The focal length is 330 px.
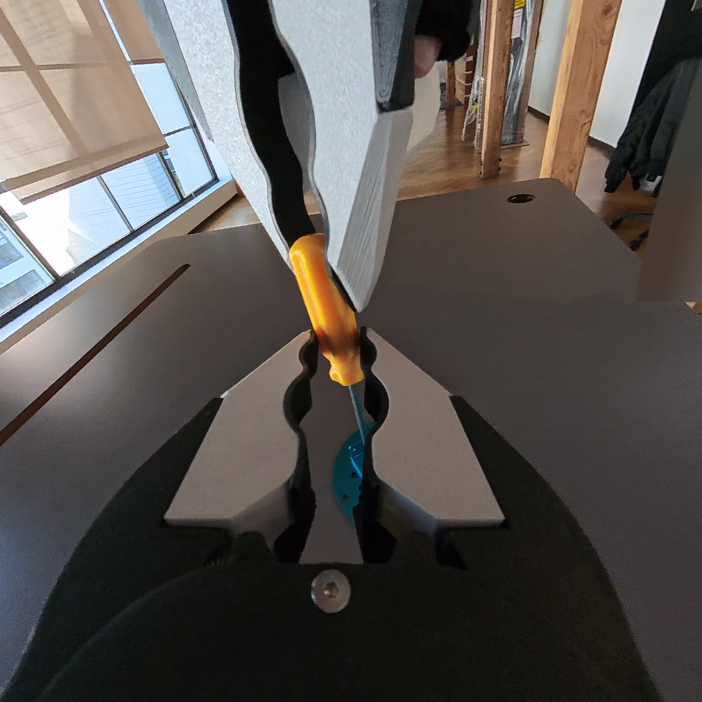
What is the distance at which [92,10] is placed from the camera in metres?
3.55

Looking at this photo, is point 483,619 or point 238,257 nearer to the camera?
point 483,619

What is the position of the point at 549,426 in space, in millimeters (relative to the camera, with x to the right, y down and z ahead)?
(124, 48, 208)

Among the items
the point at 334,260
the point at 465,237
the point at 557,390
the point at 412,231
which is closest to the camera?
the point at 334,260

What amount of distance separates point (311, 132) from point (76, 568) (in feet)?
0.35

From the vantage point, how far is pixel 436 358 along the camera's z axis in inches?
10.71

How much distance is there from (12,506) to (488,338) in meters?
0.39

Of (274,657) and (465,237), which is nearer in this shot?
(274,657)

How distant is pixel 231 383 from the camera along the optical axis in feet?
0.97

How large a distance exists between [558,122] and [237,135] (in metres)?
2.54

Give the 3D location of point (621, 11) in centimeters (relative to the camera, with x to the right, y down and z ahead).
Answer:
(271.1, -340.4, 349.0)

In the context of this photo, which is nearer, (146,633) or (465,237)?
(146,633)

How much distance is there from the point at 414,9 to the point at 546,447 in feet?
0.68

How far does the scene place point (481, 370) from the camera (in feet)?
0.83

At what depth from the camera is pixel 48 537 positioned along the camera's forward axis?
21.1cm

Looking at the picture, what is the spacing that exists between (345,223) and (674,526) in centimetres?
20.5

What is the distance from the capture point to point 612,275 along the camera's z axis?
31.2 centimetres

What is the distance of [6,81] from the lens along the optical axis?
2853 mm

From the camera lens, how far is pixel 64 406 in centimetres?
31.9

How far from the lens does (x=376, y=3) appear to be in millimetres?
67

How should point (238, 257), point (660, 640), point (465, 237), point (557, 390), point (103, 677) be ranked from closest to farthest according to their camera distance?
point (103, 677), point (660, 640), point (557, 390), point (465, 237), point (238, 257)

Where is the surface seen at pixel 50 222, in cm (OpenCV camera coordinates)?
(-303.2, -129.4, 325.9)

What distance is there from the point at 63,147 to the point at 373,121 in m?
4.74
